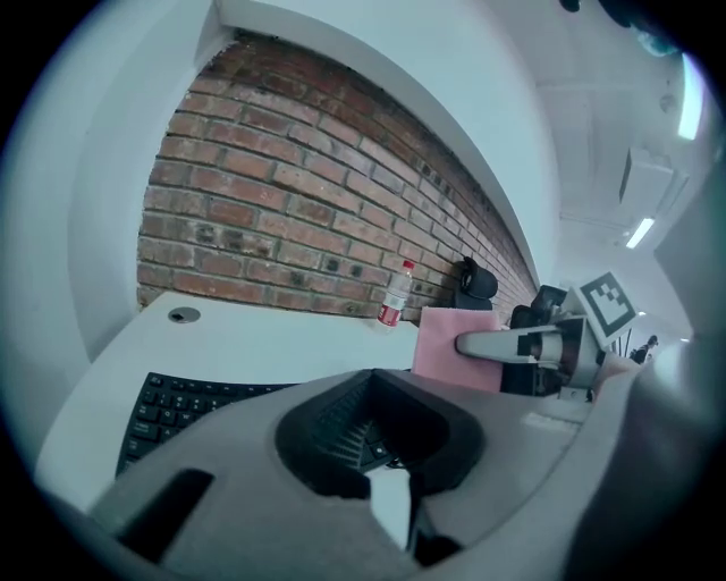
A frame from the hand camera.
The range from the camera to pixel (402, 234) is 55.6 cm.
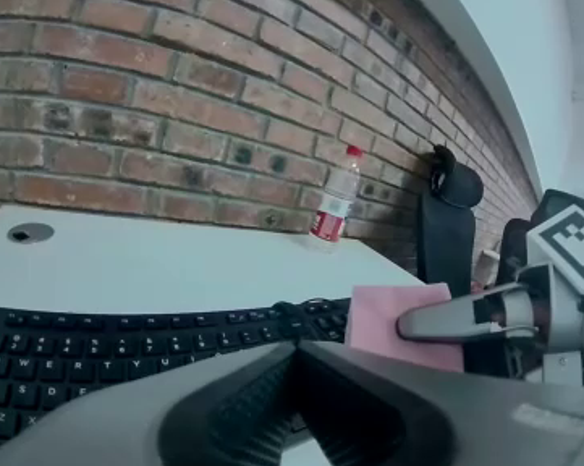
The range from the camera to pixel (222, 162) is 43.8 cm.
